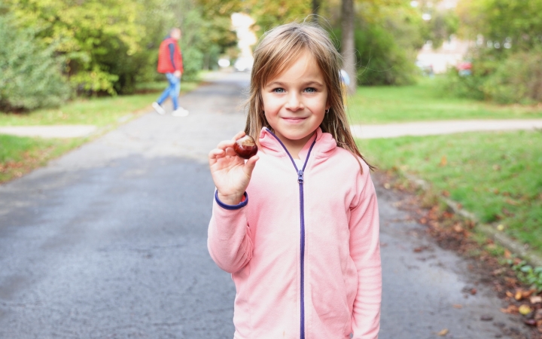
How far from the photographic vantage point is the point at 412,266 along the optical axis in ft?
15.4

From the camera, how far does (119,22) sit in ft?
55.6

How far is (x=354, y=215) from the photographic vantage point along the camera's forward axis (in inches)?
77.0

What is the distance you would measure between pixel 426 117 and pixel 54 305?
11069 mm

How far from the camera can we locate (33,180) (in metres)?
7.55

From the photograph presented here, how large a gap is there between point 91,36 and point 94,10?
2142 millimetres

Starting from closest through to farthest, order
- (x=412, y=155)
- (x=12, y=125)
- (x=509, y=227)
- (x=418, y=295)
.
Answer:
(x=418, y=295) → (x=509, y=227) → (x=412, y=155) → (x=12, y=125)

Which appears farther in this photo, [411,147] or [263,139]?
[411,147]

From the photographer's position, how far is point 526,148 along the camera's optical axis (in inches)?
305

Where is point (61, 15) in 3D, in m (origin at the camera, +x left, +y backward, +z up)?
(5.99, -16.22, 4.40)

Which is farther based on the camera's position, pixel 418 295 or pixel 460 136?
pixel 460 136

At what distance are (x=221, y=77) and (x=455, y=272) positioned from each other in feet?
133

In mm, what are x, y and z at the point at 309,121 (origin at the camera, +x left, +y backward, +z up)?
(-129, -1924, 162)

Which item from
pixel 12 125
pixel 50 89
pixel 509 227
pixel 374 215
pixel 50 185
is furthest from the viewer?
pixel 50 89

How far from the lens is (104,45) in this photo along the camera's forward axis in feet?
62.8

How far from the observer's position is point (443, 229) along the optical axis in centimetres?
568

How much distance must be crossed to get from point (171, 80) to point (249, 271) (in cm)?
1352

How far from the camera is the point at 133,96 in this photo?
2052cm

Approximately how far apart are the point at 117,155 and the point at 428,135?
545 centimetres

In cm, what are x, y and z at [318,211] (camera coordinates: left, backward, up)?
(-16, -187, -14)

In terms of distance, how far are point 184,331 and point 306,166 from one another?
2.02 meters

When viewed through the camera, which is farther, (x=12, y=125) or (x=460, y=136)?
(x=12, y=125)

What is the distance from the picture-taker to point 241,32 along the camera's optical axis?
6850 centimetres
